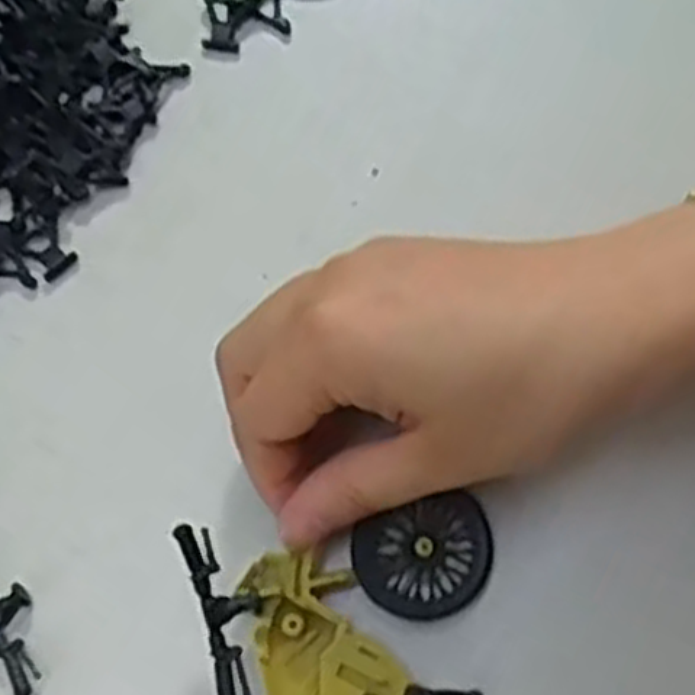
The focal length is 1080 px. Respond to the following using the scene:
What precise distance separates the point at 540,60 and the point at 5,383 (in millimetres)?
209

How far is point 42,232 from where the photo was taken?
0.34 meters

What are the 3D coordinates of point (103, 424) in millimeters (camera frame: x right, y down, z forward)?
(-72, 23, 322)

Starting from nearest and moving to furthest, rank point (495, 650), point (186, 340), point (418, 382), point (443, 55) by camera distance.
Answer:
point (418, 382) → point (495, 650) → point (186, 340) → point (443, 55)

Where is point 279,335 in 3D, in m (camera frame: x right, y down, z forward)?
(-0.017, -0.003, 0.274)

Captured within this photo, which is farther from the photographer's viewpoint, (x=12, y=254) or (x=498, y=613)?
(x=12, y=254)

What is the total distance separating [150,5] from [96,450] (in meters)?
0.14

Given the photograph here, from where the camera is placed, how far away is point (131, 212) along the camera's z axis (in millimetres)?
340

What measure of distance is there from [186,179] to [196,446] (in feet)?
0.28

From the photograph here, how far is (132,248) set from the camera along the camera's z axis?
33.7cm

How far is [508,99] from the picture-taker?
1.231 ft

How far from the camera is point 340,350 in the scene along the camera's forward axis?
25.6cm

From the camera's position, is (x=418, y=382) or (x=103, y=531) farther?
(x=103, y=531)

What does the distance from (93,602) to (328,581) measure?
0.07m

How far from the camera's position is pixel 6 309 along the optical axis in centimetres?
33.3

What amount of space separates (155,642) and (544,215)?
21.1cm

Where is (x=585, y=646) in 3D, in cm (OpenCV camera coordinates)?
(6.6, 8.2, 29.3)

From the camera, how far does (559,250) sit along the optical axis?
0.888ft

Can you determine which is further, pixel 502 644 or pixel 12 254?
pixel 12 254

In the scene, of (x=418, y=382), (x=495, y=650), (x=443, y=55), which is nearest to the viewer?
(x=418, y=382)

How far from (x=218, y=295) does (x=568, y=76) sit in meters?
0.15

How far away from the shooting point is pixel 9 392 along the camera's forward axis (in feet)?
1.07

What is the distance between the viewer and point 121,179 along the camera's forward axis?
1.123 ft
